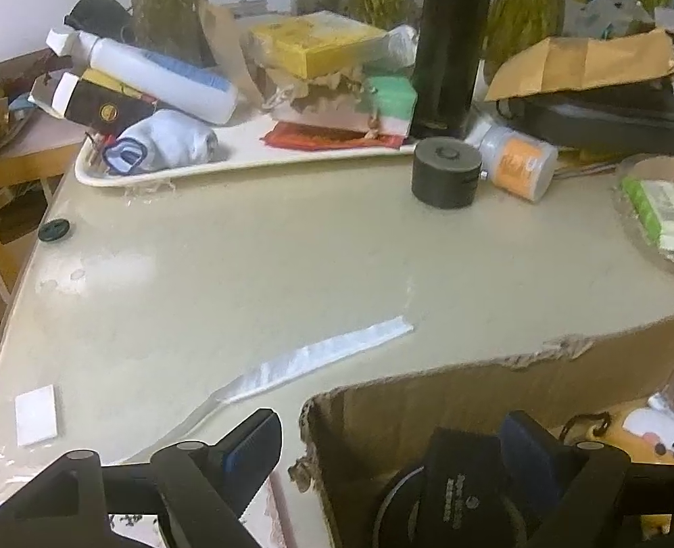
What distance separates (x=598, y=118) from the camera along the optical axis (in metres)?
0.439

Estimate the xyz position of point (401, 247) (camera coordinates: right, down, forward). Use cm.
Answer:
(4.8, -2.0, 37.5)

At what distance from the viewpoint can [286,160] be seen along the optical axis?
0.441m

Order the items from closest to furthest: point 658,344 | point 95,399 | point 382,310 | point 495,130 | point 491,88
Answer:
point 658,344 → point 95,399 → point 382,310 → point 495,130 → point 491,88

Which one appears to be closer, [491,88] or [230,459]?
[230,459]

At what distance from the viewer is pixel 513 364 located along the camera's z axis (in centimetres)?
19.7

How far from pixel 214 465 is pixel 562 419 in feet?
0.645

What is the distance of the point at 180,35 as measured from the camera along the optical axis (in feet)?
1.703

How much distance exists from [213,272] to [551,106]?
35.8cm

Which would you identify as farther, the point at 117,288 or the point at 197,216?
the point at 197,216

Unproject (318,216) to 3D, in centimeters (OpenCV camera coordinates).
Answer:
(-1.6, -4.6, 40.4)

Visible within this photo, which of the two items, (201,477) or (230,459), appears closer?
(201,477)

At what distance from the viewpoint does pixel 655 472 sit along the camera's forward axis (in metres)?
0.080

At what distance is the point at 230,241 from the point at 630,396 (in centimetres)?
29.4

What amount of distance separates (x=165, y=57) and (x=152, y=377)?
36.2 cm

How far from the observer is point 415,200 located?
1.391ft

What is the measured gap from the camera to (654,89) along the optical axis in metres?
0.480

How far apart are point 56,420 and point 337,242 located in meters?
0.233

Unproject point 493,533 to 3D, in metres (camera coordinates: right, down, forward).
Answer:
(0.059, 0.101, 0.170)

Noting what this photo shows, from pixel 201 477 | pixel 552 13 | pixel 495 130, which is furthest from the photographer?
pixel 552 13

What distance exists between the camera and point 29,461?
0.226 meters

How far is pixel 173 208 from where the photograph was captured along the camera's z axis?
410 millimetres

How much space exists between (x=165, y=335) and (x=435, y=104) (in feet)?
1.129
